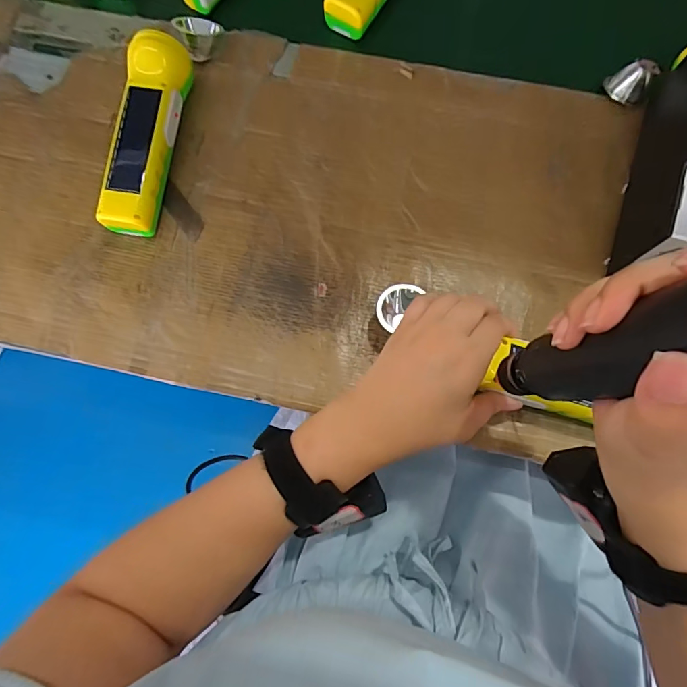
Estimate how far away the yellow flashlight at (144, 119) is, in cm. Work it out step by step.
Opposite edges: (166, 32), (127, 234)
Actual size ≈ 17.5 cm
Size in pixels = √((166 − 127)² + (234 − 32)²) = 206 px
Focal length ≈ 440 px
Depth = focal length × actual size ÷ size in pixels = 440 × 17.5 ÷ 206 = 37.4 cm
